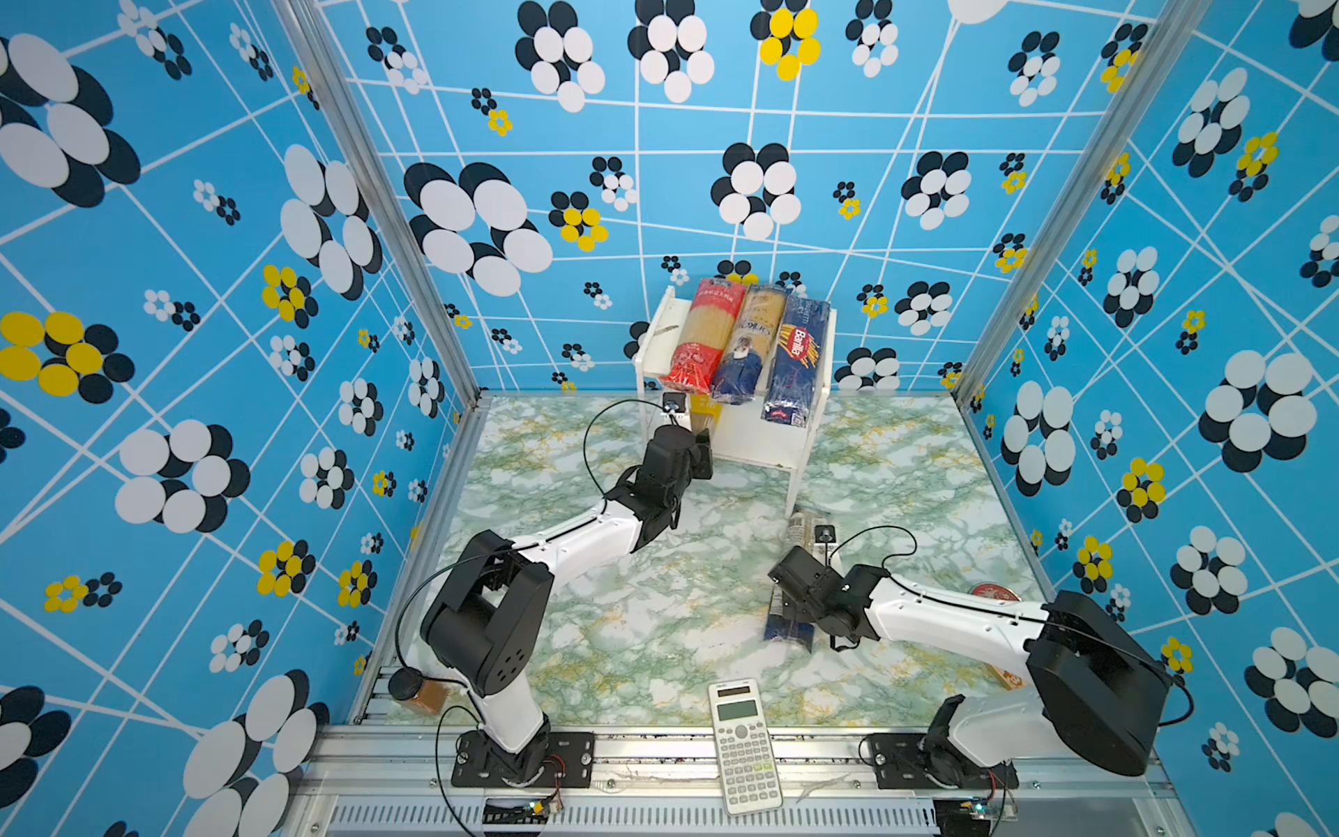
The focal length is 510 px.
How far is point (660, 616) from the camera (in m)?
0.891
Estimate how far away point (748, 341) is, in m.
0.791
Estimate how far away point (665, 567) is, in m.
0.949
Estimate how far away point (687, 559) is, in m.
0.958
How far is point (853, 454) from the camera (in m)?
1.115
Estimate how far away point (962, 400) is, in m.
1.244
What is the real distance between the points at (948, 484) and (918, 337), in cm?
32.7
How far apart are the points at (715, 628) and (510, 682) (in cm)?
44.9
